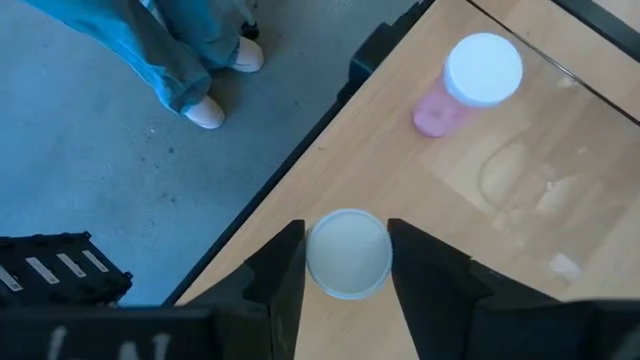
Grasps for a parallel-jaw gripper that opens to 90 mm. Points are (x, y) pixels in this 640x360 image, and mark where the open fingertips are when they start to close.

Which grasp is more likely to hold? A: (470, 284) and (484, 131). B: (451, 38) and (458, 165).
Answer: B

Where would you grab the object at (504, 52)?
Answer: [[412, 62], [491, 138]]

